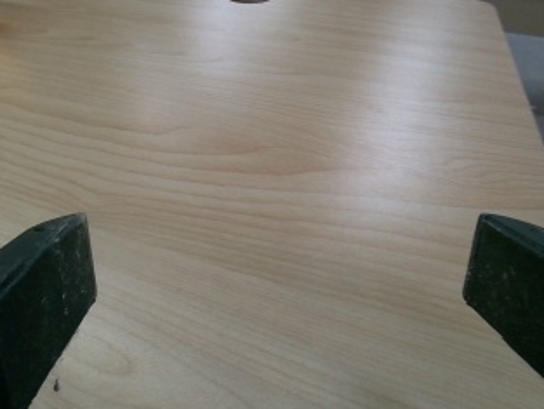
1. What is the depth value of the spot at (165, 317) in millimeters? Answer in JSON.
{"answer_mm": 130}
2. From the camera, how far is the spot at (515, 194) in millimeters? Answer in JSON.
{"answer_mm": 186}
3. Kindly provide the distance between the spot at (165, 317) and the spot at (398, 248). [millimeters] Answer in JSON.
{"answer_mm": 96}
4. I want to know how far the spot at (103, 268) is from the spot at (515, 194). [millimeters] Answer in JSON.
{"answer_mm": 188}
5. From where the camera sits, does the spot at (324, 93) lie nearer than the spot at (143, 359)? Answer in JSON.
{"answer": false}
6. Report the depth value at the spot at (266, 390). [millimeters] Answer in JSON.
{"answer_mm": 115}
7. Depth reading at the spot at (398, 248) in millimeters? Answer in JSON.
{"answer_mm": 158}
